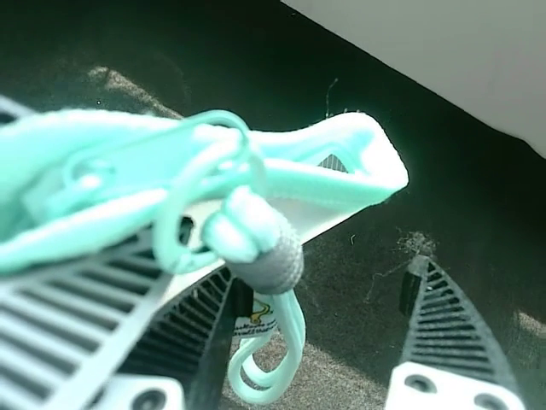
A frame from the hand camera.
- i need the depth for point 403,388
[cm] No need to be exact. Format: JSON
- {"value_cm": 8}
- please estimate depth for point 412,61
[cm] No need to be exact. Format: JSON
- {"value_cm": 37}
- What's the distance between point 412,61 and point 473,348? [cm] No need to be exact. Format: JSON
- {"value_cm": 34}
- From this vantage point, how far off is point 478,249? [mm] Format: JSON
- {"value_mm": 344}
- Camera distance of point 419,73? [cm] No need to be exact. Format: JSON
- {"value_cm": 38}
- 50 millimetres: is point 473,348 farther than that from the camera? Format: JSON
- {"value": true}
